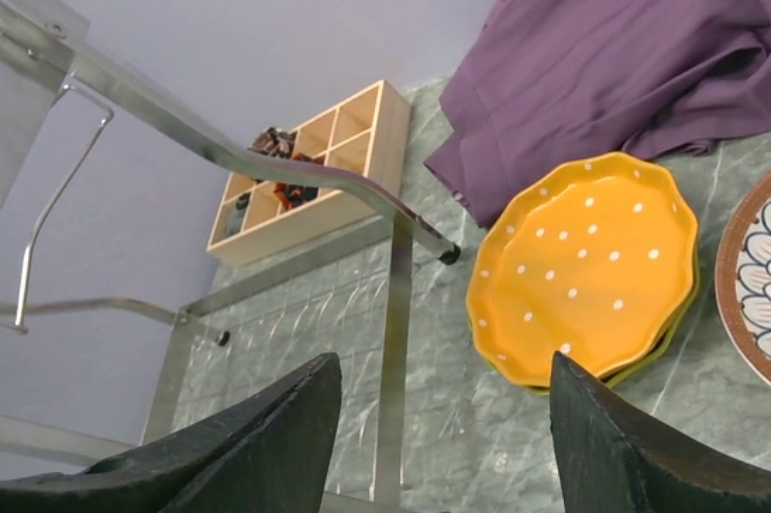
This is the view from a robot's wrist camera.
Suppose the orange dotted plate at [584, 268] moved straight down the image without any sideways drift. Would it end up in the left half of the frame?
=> no
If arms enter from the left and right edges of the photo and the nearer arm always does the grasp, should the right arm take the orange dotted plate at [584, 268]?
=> yes
